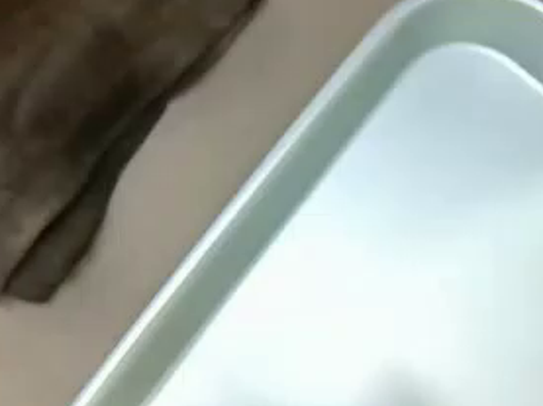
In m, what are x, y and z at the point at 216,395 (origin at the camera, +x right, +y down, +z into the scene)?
(-0.019, 0.065, 0.238)

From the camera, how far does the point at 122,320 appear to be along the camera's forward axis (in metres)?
0.244

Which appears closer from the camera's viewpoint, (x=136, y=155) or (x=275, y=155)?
(x=275, y=155)

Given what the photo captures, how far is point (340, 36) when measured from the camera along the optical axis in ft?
0.884

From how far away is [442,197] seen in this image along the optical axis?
0.844 feet

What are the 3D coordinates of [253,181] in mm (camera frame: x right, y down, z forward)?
(-6, -7, 227)

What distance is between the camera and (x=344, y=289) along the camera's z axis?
248 millimetres

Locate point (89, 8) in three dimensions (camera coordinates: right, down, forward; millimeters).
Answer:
(-68, -72, 254)

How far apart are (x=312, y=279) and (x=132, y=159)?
0.077 m

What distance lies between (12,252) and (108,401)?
0.191ft

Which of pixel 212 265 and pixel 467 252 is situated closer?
pixel 212 265

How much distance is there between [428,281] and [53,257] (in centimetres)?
13.1

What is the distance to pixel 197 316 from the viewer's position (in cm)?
23.4

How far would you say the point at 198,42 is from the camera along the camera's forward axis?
254 millimetres

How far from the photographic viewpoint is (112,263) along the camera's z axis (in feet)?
0.812

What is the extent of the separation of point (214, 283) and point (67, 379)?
6.4 centimetres

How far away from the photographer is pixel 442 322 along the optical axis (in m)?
0.247

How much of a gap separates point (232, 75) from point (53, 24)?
70mm

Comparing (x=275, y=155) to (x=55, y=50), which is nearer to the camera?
(x=275, y=155)

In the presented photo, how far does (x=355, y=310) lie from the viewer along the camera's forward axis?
246mm

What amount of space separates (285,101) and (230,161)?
0.031 metres
